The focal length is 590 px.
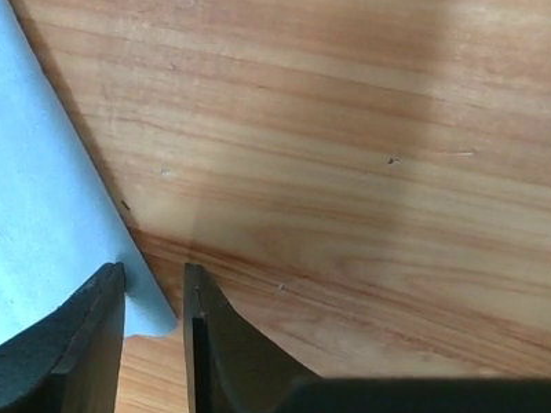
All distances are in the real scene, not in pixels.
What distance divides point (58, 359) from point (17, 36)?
84mm

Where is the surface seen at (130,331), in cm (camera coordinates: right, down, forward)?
(-4.0, 3.4, 15.8)

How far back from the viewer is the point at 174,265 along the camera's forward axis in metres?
0.150

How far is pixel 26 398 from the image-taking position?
0.208 feet

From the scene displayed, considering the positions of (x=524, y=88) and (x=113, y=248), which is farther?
(x=113, y=248)

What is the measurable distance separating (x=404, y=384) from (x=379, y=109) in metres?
0.098

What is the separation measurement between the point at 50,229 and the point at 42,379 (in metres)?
0.083

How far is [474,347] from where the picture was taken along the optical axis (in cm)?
14.5

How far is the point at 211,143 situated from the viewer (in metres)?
0.136

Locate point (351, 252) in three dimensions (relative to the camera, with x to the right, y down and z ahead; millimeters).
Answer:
(17, 11, 141)

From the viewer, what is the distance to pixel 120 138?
0.454ft

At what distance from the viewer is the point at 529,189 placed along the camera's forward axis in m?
0.129

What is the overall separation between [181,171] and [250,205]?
0.018 metres

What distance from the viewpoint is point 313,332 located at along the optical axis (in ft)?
0.496

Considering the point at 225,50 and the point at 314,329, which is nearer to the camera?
the point at 225,50

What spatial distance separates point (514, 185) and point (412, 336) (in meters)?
0.042

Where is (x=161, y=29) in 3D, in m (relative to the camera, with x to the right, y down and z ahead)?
(-0.025, -0.039, 0.127)

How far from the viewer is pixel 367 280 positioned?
143 millimetres

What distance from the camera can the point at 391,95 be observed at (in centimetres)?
12.6

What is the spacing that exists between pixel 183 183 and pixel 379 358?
64mm
